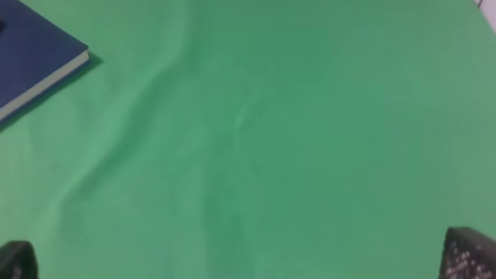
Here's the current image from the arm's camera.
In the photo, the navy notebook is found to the left of the gripper.
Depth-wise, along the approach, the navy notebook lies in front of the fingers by 39 cm.
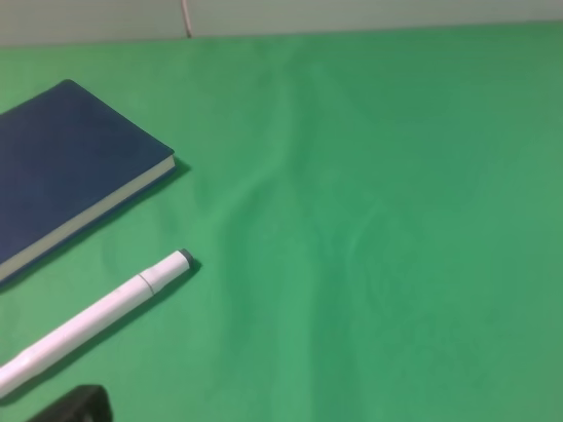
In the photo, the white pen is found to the left of the gripper.
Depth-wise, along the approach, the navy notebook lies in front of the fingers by 40 cm.
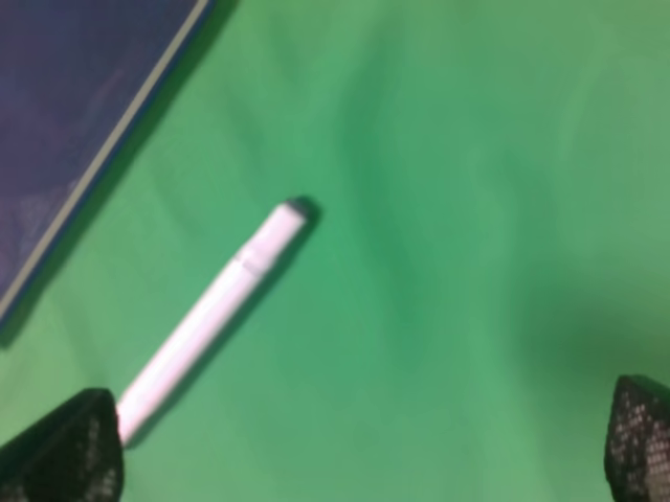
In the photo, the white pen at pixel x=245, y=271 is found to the left of the gripper.
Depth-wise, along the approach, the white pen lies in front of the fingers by 16 cm.
